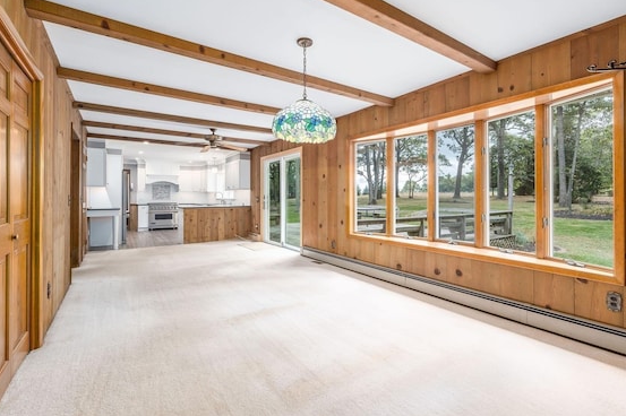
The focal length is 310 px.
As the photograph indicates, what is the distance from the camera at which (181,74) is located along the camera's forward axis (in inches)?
137

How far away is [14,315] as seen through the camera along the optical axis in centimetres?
211

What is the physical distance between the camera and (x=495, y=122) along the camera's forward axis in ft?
11.2

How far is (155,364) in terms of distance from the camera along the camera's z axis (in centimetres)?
219

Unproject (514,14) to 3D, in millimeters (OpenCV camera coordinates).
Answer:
(1495, -1441, 2237)

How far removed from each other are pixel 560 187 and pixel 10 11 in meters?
4.34

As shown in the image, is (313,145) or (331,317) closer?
(331,317)

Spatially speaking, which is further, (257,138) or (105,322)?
(257,138)

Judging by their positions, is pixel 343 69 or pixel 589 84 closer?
pixel 589 84

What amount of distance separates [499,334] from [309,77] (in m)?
3.13

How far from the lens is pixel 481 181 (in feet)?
11.5

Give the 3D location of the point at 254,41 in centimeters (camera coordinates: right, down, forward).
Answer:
(-51, -146, 269)

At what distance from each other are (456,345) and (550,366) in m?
0.59

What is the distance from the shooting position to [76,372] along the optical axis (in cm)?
210

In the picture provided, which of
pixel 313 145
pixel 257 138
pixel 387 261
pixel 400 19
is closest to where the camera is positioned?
pixel 400 19

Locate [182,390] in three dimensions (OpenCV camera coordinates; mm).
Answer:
(-771, 1082, 1901)

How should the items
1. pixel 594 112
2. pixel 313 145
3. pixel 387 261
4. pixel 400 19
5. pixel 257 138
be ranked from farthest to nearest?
pixel 257 138
pixel 313 145
pixel 387 261
pixel 594 112
pixel 400 19

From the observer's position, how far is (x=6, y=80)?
186cm

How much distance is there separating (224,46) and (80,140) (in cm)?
386

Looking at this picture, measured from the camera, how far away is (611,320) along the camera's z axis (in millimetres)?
2361

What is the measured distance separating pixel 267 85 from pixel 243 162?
4.94m

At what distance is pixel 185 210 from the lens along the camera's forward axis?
7.73m

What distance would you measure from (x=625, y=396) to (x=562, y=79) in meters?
2.34
